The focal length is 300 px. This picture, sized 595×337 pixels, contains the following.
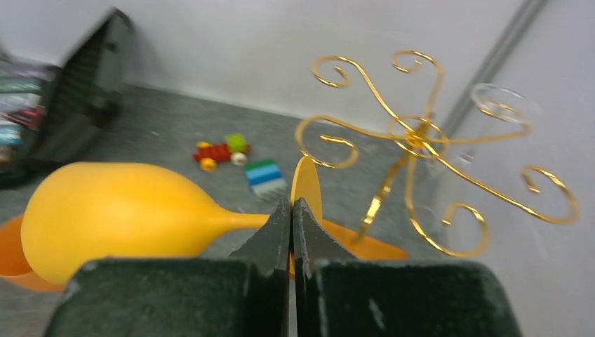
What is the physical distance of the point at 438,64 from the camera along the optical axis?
24.99 inches

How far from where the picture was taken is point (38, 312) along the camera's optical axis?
0.435 meters

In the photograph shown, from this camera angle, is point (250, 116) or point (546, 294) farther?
point (250, 116)

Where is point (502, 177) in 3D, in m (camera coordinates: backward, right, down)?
(-0.519, 0.357, 0.013)

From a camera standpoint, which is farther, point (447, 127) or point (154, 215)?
point (447, 127)

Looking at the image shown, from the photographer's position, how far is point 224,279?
3.3 cm

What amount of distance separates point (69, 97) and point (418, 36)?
722 millimetres

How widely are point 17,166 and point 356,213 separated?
2.035ft

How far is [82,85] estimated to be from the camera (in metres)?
0.605

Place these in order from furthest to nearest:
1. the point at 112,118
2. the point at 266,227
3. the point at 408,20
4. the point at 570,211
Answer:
the point at 408,20 > the point at 112,118 > the point at 570,211 > the point at 266,227

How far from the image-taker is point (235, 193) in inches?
23.72

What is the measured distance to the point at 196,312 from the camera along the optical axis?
1.22 inches

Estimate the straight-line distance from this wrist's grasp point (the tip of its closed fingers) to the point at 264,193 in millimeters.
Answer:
434

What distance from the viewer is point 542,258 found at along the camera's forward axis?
0.403 metres

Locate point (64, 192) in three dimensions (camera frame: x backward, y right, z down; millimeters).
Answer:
(-178, -138, 14)

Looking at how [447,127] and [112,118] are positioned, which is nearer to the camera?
[112,118]

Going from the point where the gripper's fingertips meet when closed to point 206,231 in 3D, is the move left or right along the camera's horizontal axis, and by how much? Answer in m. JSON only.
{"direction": "left", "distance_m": 0.051}

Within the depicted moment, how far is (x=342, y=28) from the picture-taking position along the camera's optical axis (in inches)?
24.43

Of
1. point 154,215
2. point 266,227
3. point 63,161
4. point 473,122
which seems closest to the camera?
point 266,227

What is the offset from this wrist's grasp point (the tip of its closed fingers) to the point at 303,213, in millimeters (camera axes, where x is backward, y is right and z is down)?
(31, 4, 0)

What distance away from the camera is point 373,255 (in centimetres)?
53.1

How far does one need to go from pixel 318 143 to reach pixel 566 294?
0.498m

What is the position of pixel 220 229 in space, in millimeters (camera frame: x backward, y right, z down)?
(-181, -45, 36)

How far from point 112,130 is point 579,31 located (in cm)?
85.5

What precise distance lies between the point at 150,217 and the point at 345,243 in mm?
415

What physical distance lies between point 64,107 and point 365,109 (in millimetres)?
662

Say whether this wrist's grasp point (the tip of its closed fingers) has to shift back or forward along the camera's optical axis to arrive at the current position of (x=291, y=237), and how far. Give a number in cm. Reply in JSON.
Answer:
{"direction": "back", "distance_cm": 4.5}
